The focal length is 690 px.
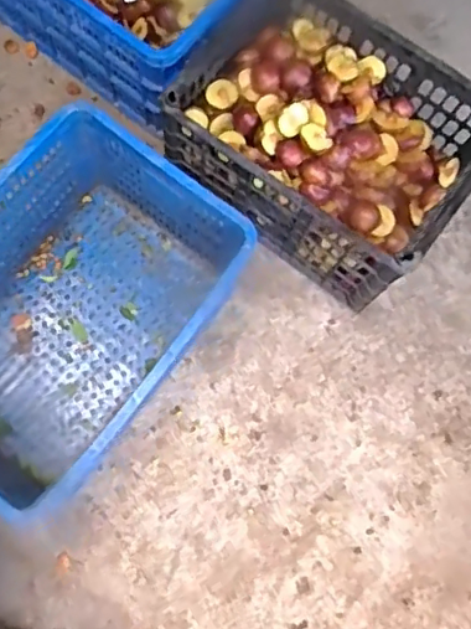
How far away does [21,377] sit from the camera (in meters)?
1.243

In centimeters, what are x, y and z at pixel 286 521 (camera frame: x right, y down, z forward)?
(9.1, 37.2, 127.5)

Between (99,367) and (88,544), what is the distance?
315 mm

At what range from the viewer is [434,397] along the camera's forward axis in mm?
1355

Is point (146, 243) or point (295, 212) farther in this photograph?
point (146, 243)

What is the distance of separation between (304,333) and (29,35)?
2.814 feet

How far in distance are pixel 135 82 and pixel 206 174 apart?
21.5cm

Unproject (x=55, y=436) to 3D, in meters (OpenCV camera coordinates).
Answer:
(-0.333, 0.223, 1.261)

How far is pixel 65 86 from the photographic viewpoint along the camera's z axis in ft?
4.750

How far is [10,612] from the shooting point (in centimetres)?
118.8

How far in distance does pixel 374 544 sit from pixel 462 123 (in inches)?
30.45

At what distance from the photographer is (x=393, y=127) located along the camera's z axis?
4.205 feet

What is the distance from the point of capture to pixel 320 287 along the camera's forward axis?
4.549 feet

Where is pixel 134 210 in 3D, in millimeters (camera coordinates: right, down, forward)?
(-197, -203, 1325)

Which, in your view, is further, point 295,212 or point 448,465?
point 448,465

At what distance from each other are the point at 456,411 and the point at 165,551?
0.602 m

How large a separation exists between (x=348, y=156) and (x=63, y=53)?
0.630 m

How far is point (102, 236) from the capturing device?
133.9 cm

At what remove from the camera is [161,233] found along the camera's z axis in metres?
1.353

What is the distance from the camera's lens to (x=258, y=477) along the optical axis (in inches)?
51.02
